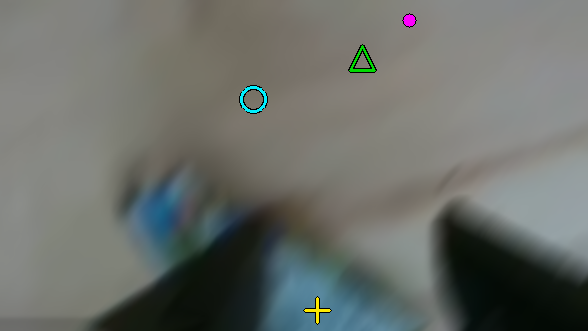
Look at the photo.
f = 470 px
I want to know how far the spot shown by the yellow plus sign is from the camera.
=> approximately 158 millimetres
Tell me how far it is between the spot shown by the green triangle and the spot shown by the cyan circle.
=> approximately 39 millimetres
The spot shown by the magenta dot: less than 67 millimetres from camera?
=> no
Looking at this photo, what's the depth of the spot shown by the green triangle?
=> approximately 153 millimetres
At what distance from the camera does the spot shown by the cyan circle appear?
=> approximately 156 millimetres
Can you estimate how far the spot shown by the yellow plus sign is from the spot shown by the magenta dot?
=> approximately 101 millimetres
